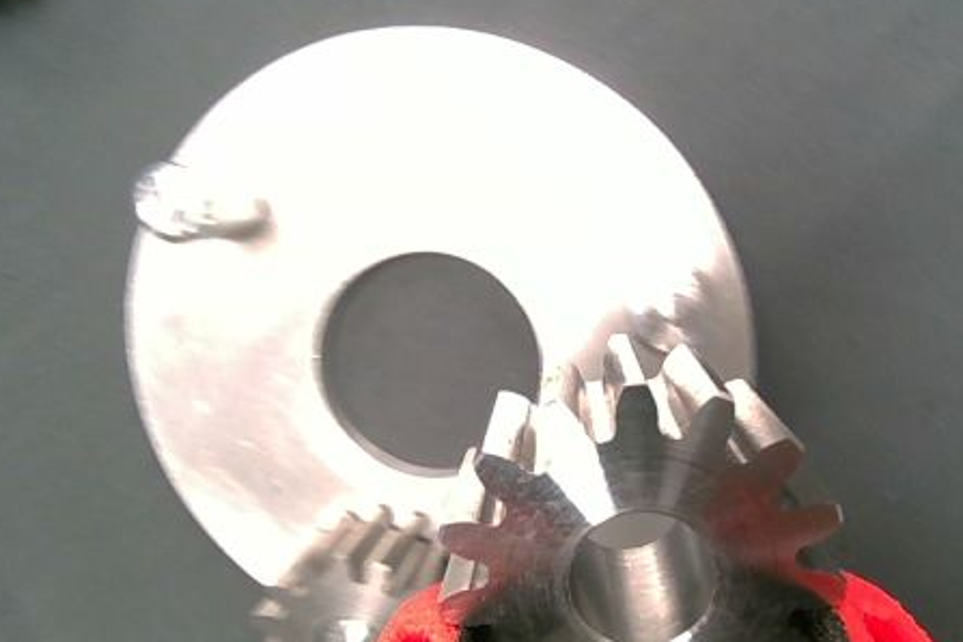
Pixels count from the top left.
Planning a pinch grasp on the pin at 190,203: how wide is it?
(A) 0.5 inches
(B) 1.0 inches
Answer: A
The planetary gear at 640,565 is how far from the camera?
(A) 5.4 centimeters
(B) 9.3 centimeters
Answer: B
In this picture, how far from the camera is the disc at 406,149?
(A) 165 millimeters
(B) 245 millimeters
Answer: A
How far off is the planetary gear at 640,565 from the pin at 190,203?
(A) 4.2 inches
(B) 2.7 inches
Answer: A
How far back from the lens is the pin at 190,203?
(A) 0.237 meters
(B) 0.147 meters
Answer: B
